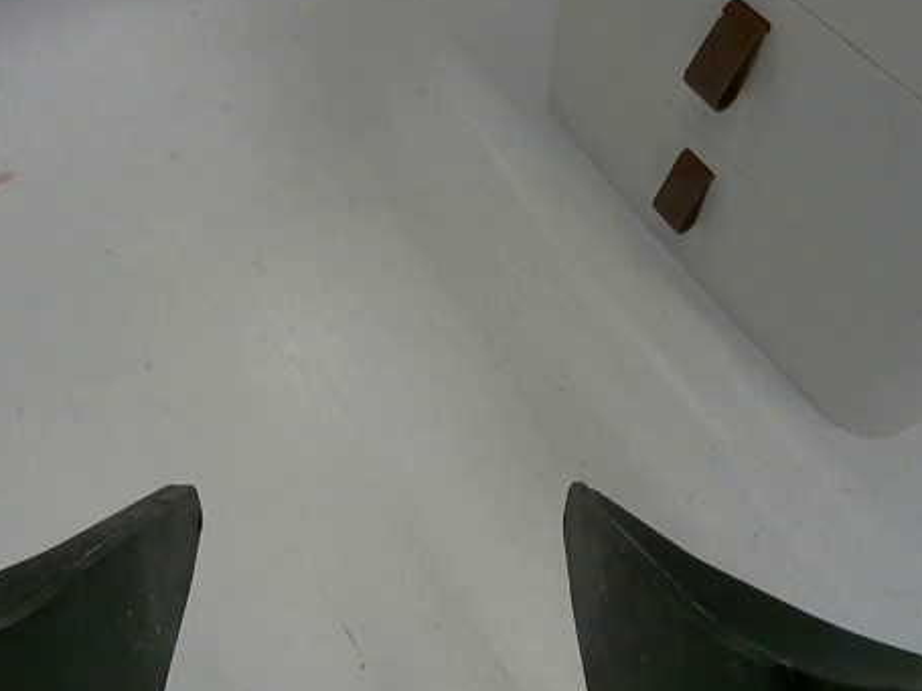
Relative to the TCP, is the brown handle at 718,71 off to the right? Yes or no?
yes
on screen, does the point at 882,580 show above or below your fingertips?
below
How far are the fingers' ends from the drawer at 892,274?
~23.7 cm
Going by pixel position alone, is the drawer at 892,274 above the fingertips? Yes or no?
yes
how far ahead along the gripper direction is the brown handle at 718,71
~21.1 cm
